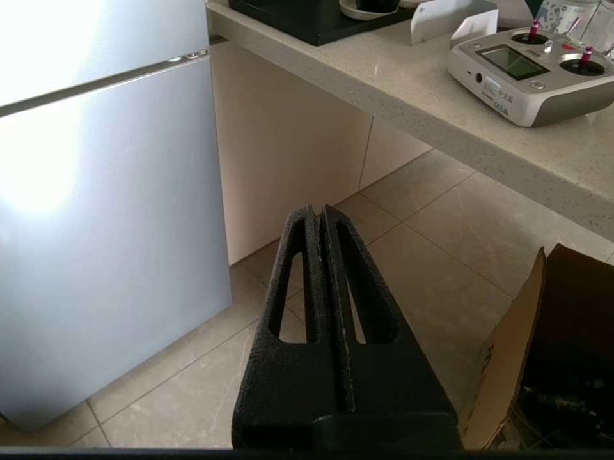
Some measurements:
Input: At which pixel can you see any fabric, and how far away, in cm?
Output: I don't see the fabric anywhere in the frame.
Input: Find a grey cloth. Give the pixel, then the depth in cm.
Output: There isn't a grey cloth in this view.
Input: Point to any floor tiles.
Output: (435, 211)
